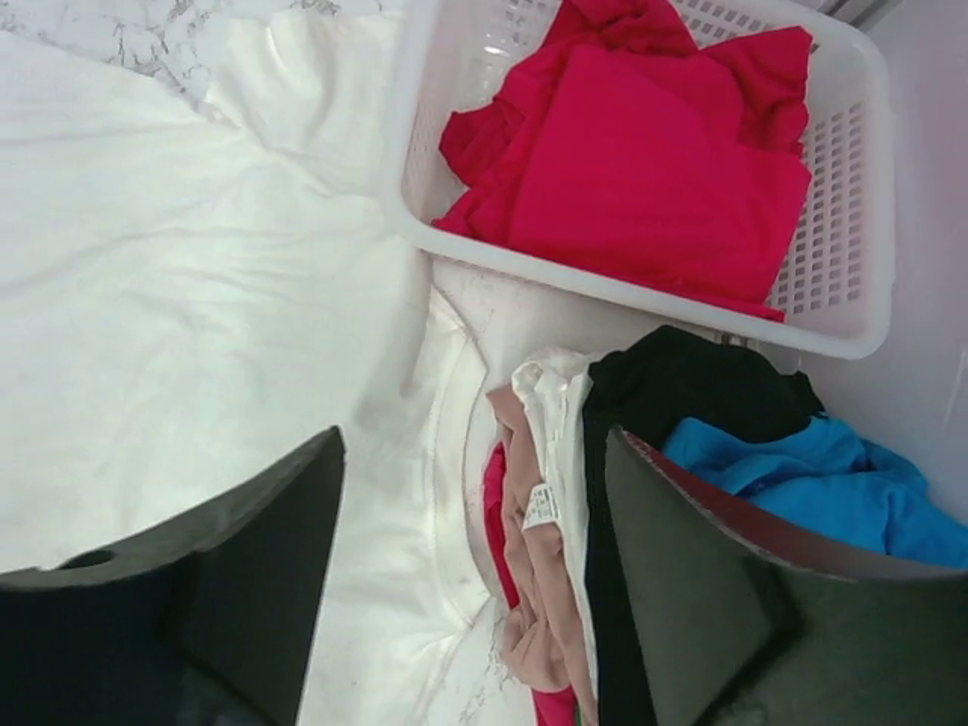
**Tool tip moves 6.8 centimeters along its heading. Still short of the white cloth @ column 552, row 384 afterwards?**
yes

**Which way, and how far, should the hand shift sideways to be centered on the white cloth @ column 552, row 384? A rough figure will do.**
Roughly 5 centimeters to the right for the white cloth @ column 552, row 384.

